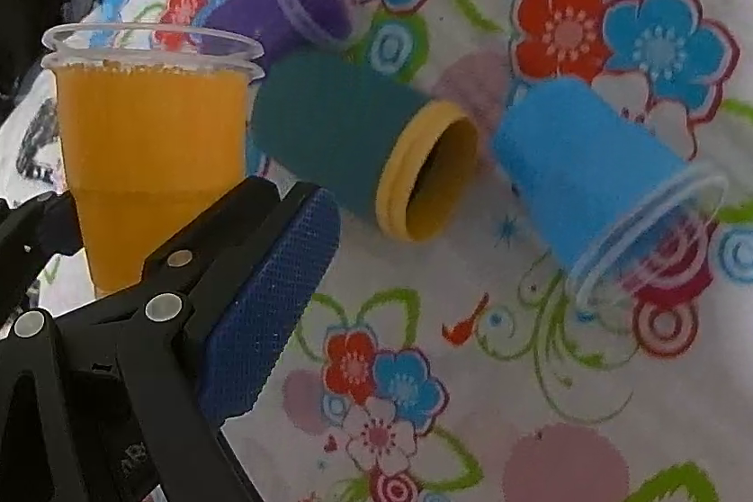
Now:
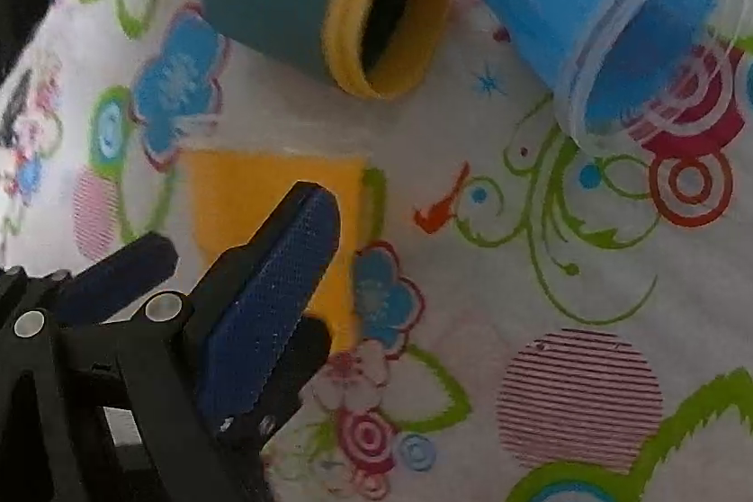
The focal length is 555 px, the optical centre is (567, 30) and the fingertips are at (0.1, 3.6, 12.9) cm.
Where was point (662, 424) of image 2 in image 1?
[628, 496]
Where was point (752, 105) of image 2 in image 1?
[721, 267]
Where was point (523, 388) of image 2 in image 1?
[523, 464]
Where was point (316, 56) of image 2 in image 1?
[366, 213]
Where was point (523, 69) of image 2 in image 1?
[536, 221]
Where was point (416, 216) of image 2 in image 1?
[444, 330]
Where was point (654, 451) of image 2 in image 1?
out of view
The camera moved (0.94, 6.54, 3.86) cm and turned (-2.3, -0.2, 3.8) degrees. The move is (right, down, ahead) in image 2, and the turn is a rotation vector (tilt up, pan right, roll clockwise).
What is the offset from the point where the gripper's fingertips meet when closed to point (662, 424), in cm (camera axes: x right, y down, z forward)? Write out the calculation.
Same point in image 1: (628, 496)
Lens distortion: too large to triangulate
Depth by eye ≈ 15.2 cm
Right of the camera ≈ 3.2 cm
Down from the camera ≈ 13.4 cm
Offset = (right, down, depth) − fingertips = (3.2, 13.4, 15.2) − (0.1, 3.6, 12.9) = (3.1, 9.8, 2.3) cm
Would the fingertips close on that exact spot? no
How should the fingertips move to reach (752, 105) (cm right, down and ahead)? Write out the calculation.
Same point in image 1: (721, 267)
Lens distortion: too large to triangulate
Depth by eye ≈ 19.4 cm
Right of the camera ≈ 6.8 cm
Down from the camera ≈ 2.8 cm
Offset = (right, down, depth) − fingertips = (6.8, 2.8, 19.4) − (0.1, 3.6, 12.9) = (6.7, -0.8, 6.5) cm
Would the fingertips close on that exact spot? no
